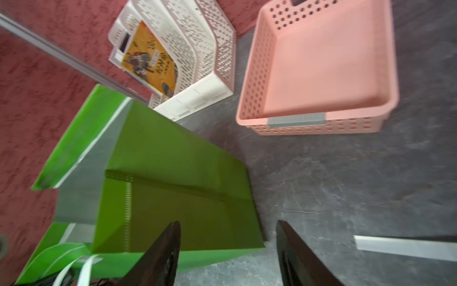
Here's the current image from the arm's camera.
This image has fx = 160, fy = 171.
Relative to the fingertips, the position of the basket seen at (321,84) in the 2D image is higher.
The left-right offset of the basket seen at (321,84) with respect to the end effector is 18.1 cm to the right.
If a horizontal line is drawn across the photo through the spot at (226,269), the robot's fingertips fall above it.
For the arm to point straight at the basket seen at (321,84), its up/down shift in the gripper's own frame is 3.9 cm up.
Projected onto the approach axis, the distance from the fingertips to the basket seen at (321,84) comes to 25.7 cm.
